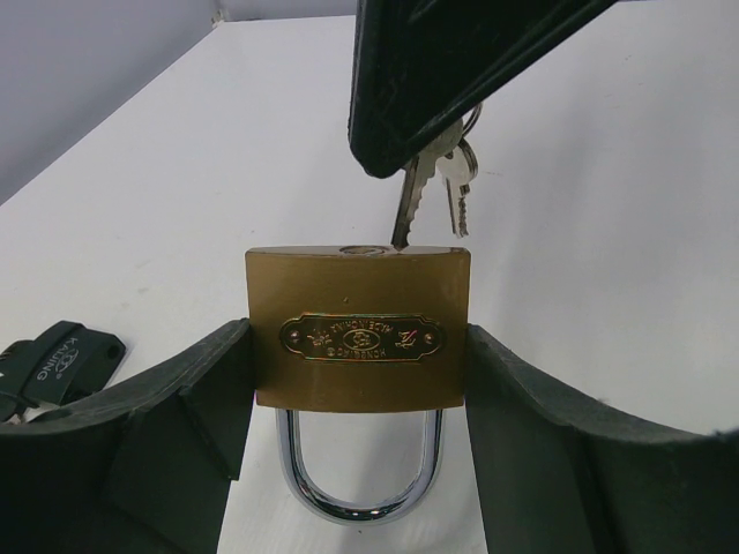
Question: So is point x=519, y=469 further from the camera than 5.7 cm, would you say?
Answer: Yes.

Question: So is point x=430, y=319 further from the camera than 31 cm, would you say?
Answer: No.

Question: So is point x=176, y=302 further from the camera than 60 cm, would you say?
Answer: No.

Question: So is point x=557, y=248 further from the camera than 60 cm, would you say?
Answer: No.

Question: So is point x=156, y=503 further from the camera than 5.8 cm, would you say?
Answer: Yes.

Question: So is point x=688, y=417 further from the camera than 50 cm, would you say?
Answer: No.

